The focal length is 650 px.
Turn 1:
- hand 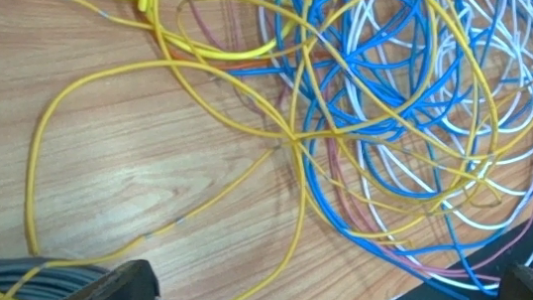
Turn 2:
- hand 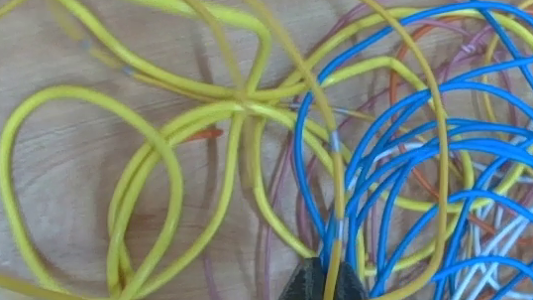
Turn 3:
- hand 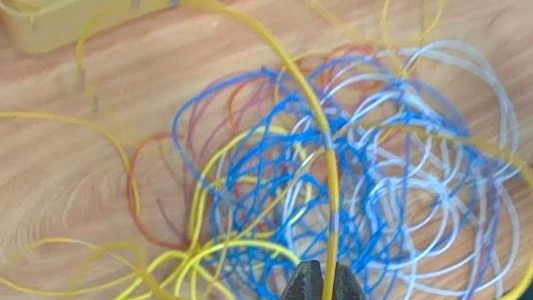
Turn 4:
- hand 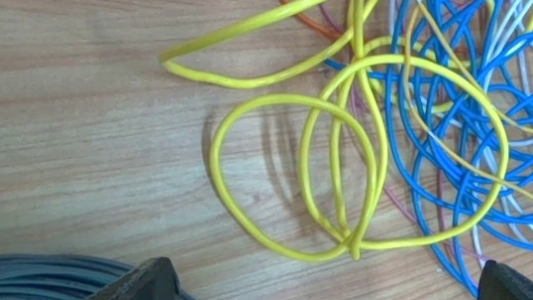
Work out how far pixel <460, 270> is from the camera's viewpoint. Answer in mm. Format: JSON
{"answer_mm": 231}

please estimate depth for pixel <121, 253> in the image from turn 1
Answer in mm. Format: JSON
{"answer_mm": 231}

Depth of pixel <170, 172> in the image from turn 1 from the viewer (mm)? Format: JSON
{"answer_mm": 246}

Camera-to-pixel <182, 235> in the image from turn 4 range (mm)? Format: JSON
{"answer_mm": 196}

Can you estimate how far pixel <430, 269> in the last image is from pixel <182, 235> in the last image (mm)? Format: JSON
{"answer_mm": 95}

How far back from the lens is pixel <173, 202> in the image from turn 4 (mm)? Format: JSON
{"answer_mm": 196}

